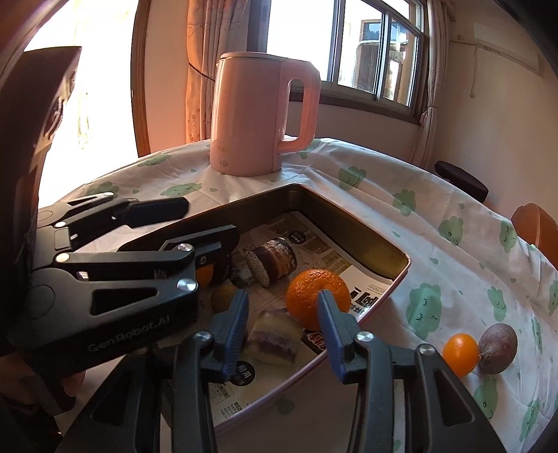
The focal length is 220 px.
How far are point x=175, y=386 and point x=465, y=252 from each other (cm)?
34.3 cm
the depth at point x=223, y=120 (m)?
0.304 m
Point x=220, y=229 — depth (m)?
0.123 m
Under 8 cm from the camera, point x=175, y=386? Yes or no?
Yes
